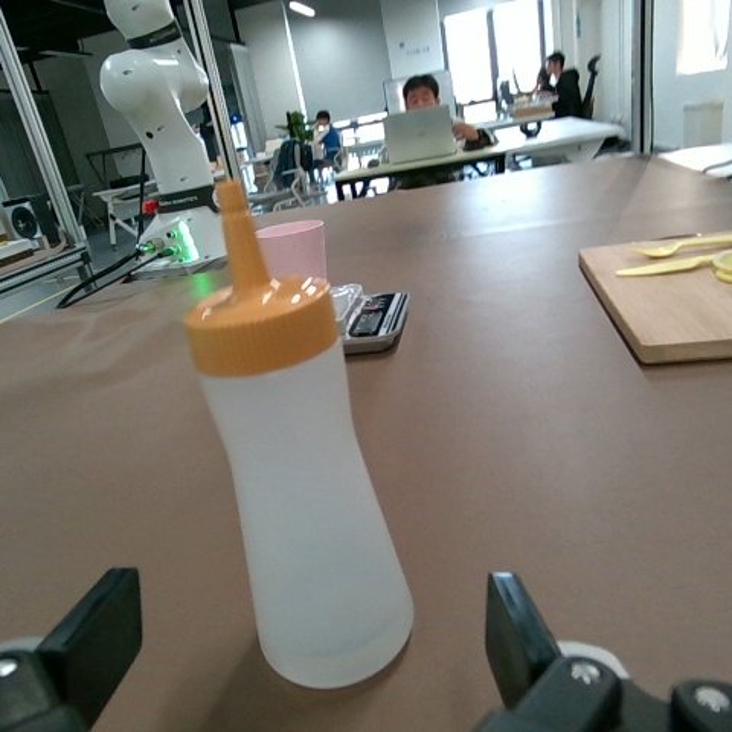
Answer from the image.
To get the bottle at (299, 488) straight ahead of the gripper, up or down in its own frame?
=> up
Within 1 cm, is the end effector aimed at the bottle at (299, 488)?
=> no
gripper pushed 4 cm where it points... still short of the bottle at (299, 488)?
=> no
